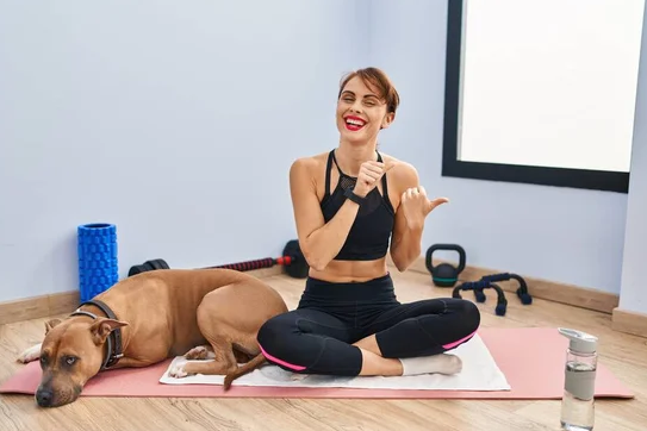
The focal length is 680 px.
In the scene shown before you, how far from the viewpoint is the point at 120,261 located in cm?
298

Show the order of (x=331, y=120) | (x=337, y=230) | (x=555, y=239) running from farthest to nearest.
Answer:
(x=331, y=120) → (x=555, y=239) → (x=337, y=230)

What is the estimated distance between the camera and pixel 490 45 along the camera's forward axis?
332cm

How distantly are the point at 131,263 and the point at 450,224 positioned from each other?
1601 millimetres

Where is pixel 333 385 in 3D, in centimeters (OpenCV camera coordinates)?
(3, 51, 202)

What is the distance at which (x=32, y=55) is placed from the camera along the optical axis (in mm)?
2646

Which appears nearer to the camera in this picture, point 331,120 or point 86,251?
point 86,251

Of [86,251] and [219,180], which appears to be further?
[219,180]

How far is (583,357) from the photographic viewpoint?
5.54ft

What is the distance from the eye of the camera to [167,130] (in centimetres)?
307

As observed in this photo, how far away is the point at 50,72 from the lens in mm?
2698

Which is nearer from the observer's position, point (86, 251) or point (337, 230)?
point (337, 230)

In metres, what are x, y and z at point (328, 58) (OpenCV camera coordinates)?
(0.03, -0.84, 3.65)

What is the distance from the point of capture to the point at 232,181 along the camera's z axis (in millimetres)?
3337

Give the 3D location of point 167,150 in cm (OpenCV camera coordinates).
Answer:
(-71, -29, 307)

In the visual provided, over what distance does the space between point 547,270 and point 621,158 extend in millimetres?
593

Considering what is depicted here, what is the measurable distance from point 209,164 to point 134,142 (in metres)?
0.40

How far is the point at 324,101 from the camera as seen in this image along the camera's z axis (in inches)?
145

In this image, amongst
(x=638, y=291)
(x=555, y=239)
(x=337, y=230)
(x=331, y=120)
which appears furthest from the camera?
(x=331, y=120)

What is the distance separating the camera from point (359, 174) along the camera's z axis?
6.44 ft

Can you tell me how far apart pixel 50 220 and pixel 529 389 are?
76.8 inches

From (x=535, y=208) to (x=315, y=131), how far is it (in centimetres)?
123

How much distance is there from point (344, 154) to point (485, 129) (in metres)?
1.45
